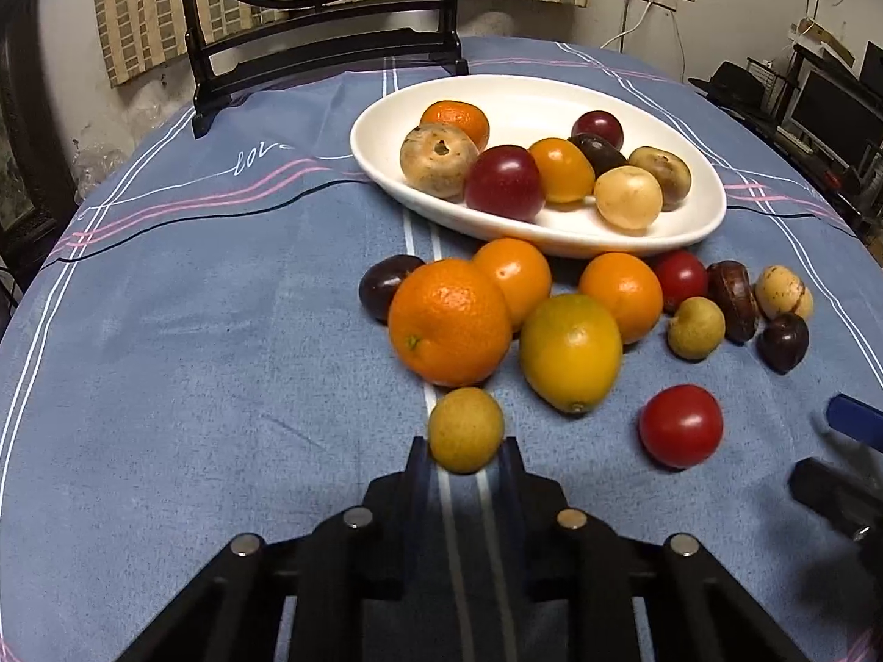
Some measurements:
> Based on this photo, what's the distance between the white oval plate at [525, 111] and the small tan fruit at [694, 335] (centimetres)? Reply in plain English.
The vector from the white oval plate at [525, 111] to the small tan fruit at [694, 335] has a length of 24.8cm.
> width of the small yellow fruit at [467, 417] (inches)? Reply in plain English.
The width of the small yellow fruit at [467, 417] is 0.9in.
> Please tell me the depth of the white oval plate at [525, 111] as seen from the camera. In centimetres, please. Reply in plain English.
The white oval plate at [525, 111] has a depth from the camera of 27.6cm.
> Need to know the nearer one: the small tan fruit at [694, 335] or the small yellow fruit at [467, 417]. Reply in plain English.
When the small tan fruit at [694, 335] and the small yellow fruit at [467, 417] are compared by distance to the camera, the closer is the small yellow fruit.
